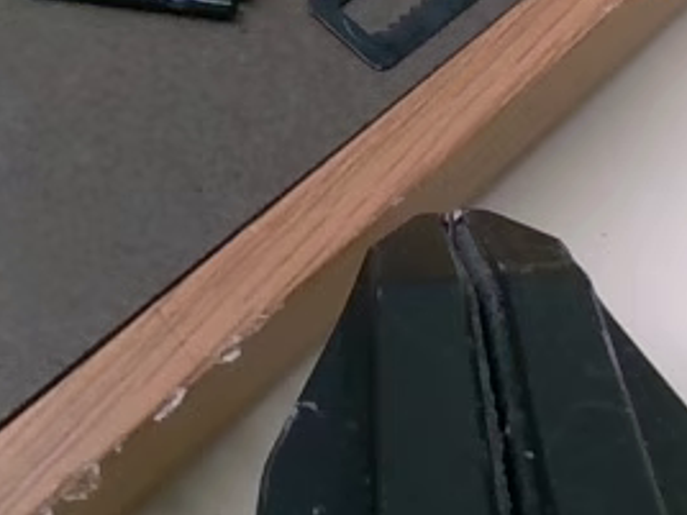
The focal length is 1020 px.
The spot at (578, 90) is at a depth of 5.6 inches.
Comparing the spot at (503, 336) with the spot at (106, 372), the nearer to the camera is the spot at (503, 336).
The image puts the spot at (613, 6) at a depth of 4.9 inches.
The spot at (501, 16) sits 5.0 inches from the camera.
